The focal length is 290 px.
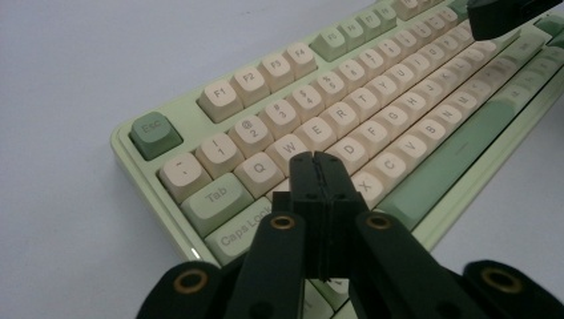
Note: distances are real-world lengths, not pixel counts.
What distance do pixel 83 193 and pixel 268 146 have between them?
0.10 metres

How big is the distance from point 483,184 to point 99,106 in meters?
0.24

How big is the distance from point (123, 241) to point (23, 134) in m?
0.10

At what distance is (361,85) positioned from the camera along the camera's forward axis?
0.577 ft

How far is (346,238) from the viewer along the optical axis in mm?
73

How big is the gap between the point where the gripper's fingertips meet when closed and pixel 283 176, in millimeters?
26

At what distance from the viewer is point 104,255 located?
0.14 meters

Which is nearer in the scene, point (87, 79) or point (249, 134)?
point (249, 134)

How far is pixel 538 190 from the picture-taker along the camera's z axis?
17.7 cm

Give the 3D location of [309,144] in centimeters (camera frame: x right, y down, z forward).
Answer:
(1.4, -0.8, 14.7)

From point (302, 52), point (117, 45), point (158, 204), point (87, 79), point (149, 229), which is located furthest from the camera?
point (117, 45)

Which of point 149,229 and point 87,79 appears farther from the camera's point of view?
point 87,79

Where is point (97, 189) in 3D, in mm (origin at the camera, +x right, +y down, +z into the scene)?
(-101, 16, 157)

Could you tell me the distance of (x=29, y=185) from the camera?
155mm

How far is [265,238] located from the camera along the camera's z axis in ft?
0.20

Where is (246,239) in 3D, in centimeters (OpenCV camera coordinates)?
(-1.4, 3.2, 11.7)

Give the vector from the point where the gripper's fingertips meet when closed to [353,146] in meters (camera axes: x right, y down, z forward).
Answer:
(0.027, -0.014, 0.034)

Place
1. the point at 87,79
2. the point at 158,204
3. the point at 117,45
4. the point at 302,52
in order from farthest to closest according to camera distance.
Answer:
1. the point at 117,45
2. the point at 87,79
3. the point at 302,52
4. the point at 158,204

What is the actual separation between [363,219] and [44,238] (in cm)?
15.6

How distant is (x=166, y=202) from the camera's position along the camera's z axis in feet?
0.41

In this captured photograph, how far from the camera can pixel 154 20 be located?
245 millimetres

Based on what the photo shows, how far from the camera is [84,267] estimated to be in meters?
0.13

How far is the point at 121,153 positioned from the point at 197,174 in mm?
41

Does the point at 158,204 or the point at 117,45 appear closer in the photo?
the point at 158,204

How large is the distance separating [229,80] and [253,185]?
67mm

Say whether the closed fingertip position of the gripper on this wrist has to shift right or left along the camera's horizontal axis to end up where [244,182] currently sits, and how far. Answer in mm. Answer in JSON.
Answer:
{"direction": "left", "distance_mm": 27}

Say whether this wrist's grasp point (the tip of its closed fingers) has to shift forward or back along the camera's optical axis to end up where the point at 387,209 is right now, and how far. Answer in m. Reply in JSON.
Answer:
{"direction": "forward", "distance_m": 0.019}
